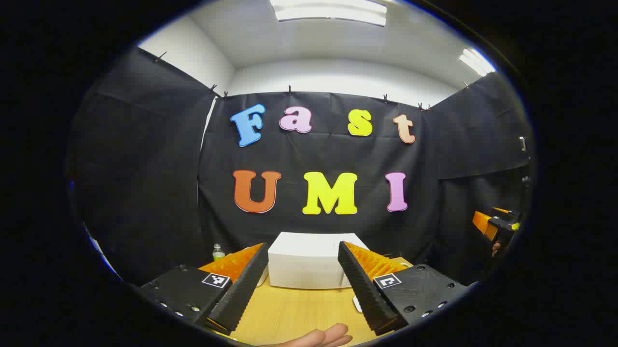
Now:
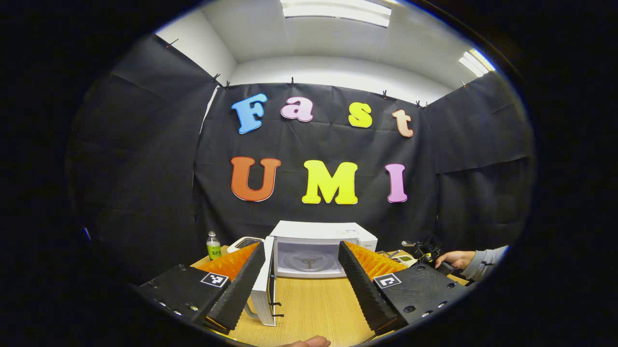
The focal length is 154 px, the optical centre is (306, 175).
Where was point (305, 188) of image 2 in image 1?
[306, 199]
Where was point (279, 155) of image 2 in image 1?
[279, 168]
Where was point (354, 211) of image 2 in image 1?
[353, 221]
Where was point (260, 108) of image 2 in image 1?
[259, 119]
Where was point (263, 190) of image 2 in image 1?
[265, 202]
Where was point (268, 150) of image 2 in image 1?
[268, 163]
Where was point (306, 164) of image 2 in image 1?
[306, 175]
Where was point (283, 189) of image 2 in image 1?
[284, 201]
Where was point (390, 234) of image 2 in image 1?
[390, 243]
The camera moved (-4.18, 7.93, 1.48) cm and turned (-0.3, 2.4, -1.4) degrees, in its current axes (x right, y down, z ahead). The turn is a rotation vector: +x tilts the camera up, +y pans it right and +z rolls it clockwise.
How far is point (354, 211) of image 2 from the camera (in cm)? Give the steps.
Match in image 1: (353, 221)
Lens distortion: too large to triangulate
Estimated depth ≈ 91.3 cm
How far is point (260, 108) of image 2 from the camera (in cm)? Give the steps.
Match in image 1: (259, 119)
Lens distortion: too large to triangulate
Estimated depth ≈ 96.9 cm
